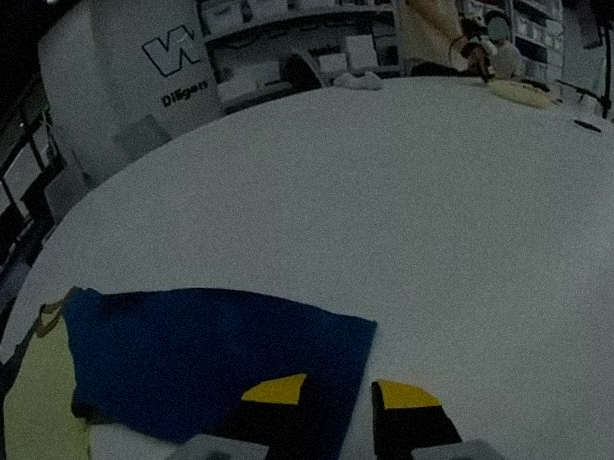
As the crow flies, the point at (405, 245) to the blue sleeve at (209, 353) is 6.0 in.
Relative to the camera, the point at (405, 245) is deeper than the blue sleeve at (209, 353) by 1.3 in.
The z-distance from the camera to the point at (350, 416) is 3.8 in.
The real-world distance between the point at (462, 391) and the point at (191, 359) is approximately 6.3 in.
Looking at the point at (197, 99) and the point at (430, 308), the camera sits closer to the point at (430, 308).
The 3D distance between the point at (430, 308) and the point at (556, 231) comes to 5.9 in.
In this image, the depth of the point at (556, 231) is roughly 5.7 in.
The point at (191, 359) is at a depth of 5.5 in.
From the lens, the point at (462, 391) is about 3.6 in away.
